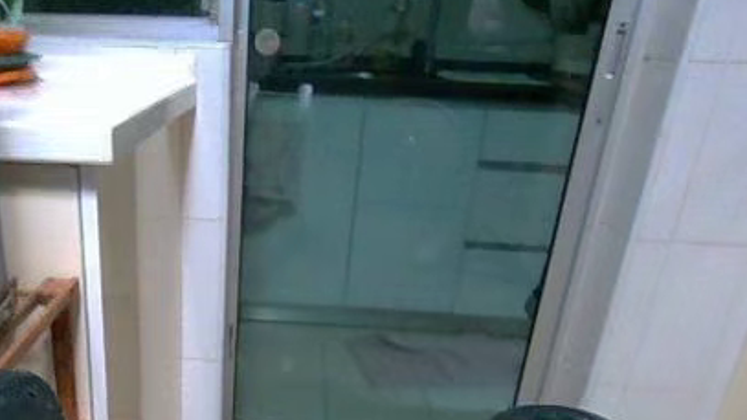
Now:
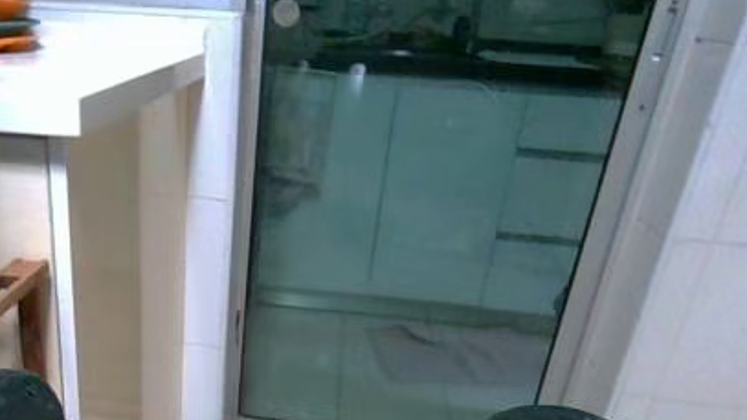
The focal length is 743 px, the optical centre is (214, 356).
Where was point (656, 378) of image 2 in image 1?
[624, 369]
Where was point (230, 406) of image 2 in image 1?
[226, 417]
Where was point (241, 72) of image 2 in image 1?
[230, 100]
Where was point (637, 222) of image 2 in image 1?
[599, 227]
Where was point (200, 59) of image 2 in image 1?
[194, 88]
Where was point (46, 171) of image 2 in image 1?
[78, 196]
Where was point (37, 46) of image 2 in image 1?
[37, 80]
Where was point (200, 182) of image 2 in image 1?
[196, 204]
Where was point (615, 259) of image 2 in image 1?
[580, 262]
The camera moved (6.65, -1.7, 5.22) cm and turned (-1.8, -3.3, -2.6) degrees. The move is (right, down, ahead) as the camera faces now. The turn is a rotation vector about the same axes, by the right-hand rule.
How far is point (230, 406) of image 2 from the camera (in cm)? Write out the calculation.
Match in image 1: (226, 417)
Lens distortion: small
With the camera's turn undone = (226, 417) rotated by (1.8, 3.3, 2.6) degrees = (267, 395)
Parallax in x = 267 - 230 = 37 px
Pixels from centre = 267 - 214 = 53 px
Depth = (focal length * move right - pixels from centre * move ahead) / parallax = (743 * 6.65 - 53 * 5.22) / 37 = (4940.95 - 276.66) / 37 = 4664.29 / 37 = 126.1 cm
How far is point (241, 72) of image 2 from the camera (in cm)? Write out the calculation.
Match in image 1: (230, 100)
Lens distortion: small
With the camera's turn undone = (230, 100) rotated by (1.8, 3.3, 2.6) degrees = (286, 75)
Parallax in x = 286 - 241 = 45 px
Pixels from centre = 286 - 214 = 72 px
Depth = (focal length * move right - pixels from centre * move ahead) / parallax = (743 * 6.65 - 72 * 5.22) / 45 = (4940.95 - 375.84) / 45 = 4565.11 / 45 = 101.4 cm
